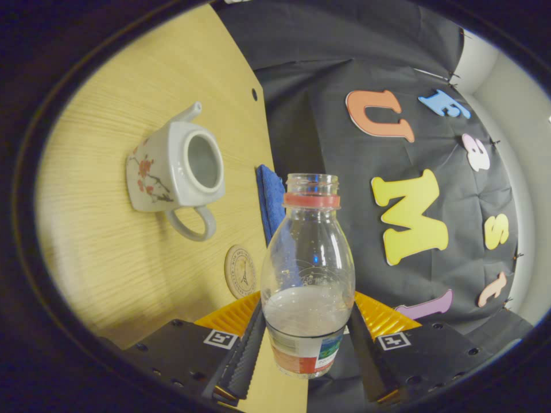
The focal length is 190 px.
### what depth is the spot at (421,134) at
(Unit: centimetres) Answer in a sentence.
From where the picture was taken, the spot at (421,134) is about 55.8 cm away.

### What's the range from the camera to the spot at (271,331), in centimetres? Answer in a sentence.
From where the picture was taken, the spot at (271,331) is about 9.7 cm away.

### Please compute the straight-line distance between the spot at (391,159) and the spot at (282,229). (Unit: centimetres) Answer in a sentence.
The estimated distance from the spot at (282,229) to the spot at (391,159) is 69.6 cm.

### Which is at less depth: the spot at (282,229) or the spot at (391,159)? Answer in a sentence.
Comparing how far the spot at (282,229) and the spot at (391,159) are from the camera, the nearer is the spot at (282,229).

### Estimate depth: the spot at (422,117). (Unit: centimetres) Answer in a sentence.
Measured from the camera, the spot at (422,117) is 54.1 cm away.

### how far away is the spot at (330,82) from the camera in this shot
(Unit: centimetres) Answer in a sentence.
The spot at (330,82) lies at roughly 59.7 cm from the camera.

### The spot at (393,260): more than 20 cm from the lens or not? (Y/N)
Y.

